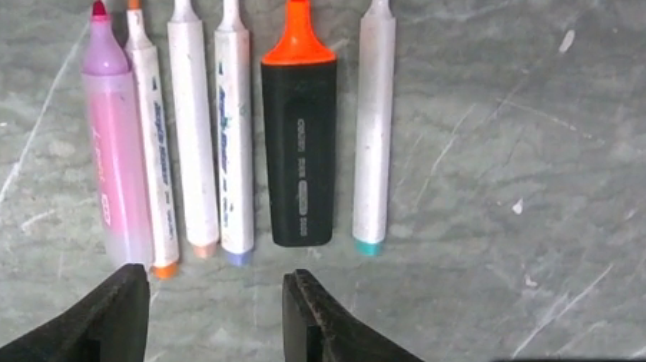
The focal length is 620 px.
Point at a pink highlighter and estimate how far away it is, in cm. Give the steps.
Pixel: (112, 98)
Edge pixels: (90, 137), (141, 130)
Size in the image = sqrt((141 - 90)**2 + (137 - 130)**2) = 51 px
True size ~ 1.9 cm
Depth = focal length * true size / size in the image = 620 * 1.9 / 51 = 23.1 cm
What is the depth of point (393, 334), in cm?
27.6
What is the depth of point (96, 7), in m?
0.22
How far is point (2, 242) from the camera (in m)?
0.26
